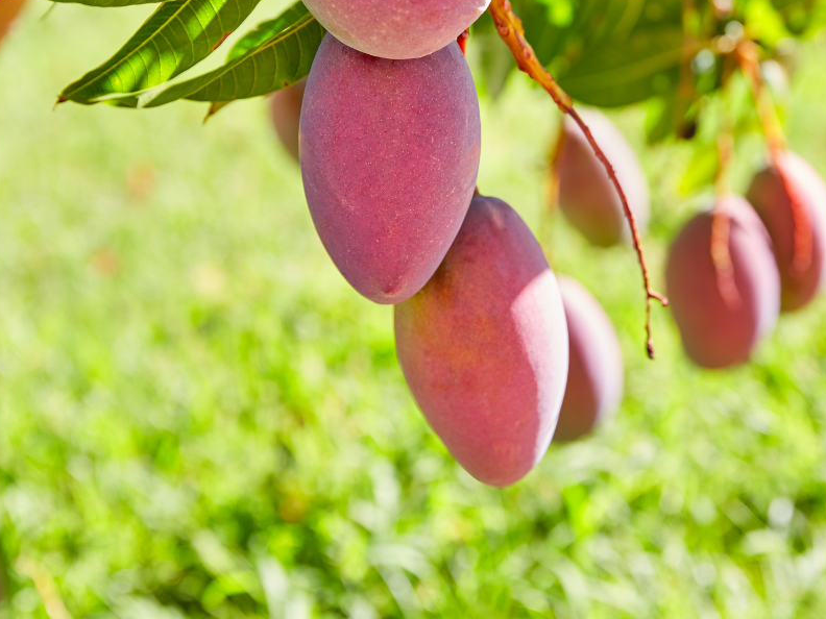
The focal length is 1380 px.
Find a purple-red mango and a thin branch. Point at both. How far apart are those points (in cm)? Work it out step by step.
Purple-red mango: at (487, 346), depth ≈ 61.1 cm
Thin branch: at (564, 103), depth ≈ 54.8 cm
Gap across the image ≈ 10.7 cm
Depth gap = 61.1 − 54.8 = 6.3 cm
Straight-line distance = √(gap across the image² + depth gap²) = √(10.7² + 6.3²) = 12.4 cm
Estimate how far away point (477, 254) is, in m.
0.614
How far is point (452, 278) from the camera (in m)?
0.615
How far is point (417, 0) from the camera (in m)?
0.490
